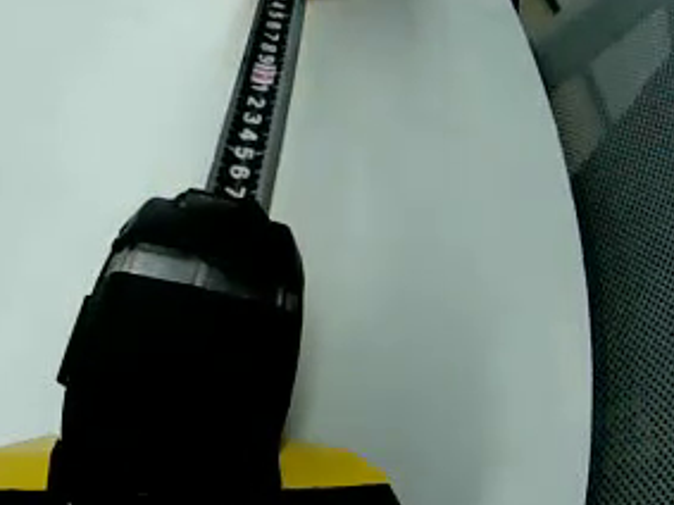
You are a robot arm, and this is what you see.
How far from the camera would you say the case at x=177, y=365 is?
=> The depth is 9 cm.
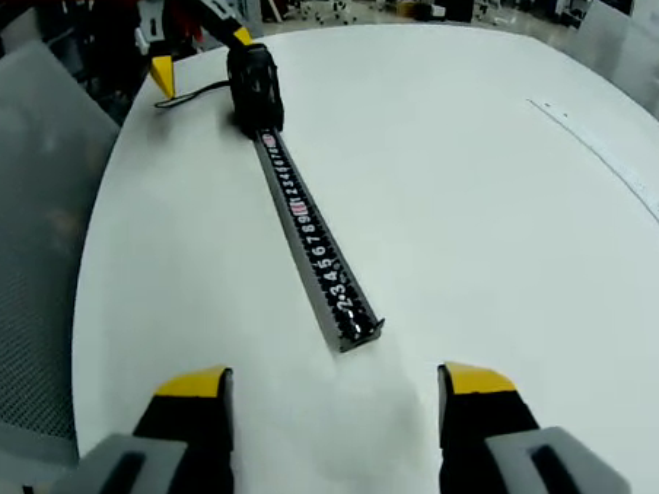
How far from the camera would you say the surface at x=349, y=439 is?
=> The depth is 13 cm.
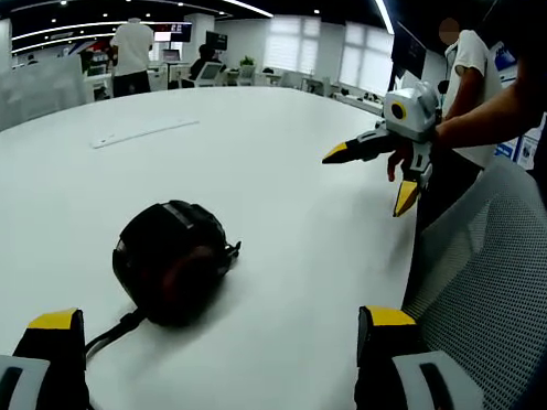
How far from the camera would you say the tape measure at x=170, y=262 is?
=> The depth is 13 cm.
